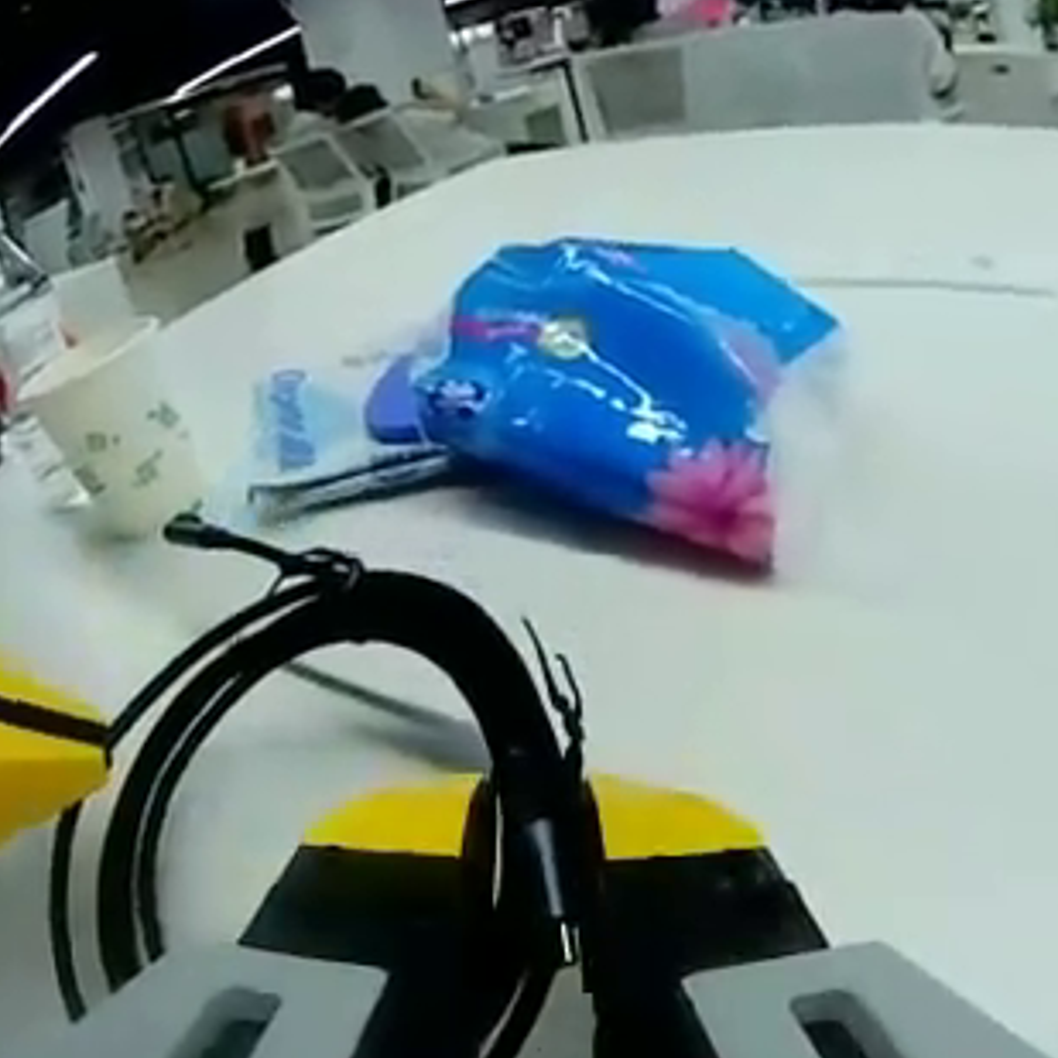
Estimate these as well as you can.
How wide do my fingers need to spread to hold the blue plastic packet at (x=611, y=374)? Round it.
8 cm.
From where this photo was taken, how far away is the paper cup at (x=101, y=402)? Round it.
26 cm.
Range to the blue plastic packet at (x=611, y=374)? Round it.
22 cm.
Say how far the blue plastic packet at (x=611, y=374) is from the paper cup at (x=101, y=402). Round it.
21 cm.
